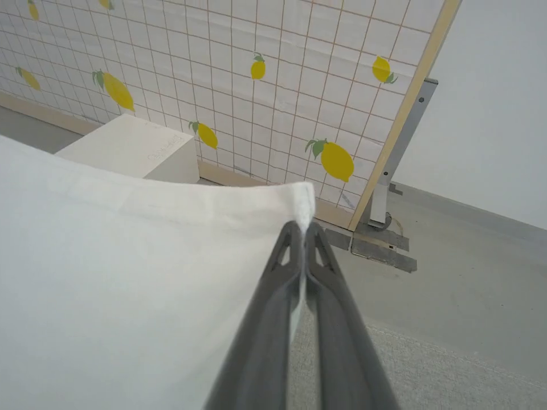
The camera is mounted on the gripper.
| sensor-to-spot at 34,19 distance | 65.5cm. |
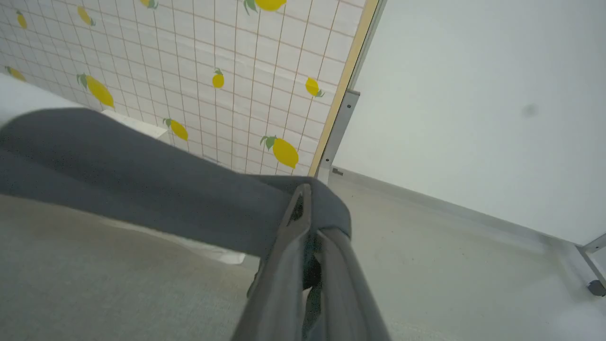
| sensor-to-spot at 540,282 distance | 77.3cm. |
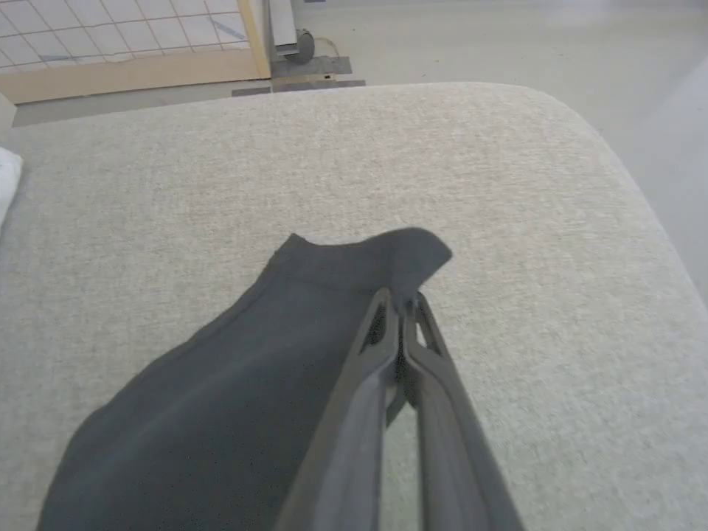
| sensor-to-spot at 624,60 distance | 68.7cm. |
